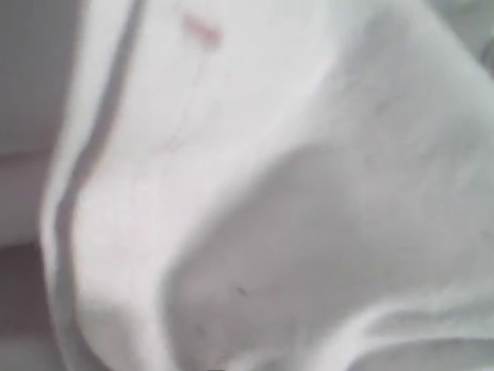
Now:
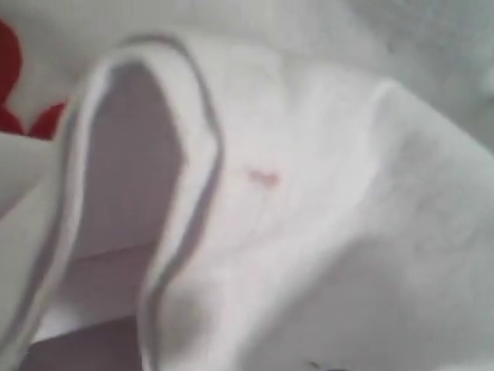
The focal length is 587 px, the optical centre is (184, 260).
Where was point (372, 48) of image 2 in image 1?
out of view
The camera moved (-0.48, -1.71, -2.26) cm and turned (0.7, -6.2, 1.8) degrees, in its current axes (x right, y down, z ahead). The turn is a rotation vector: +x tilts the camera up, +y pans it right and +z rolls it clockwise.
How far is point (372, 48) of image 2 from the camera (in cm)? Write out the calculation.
Match in image 1: out of view, so can't triangulate
Estimated depth ≈ 16.8 cm
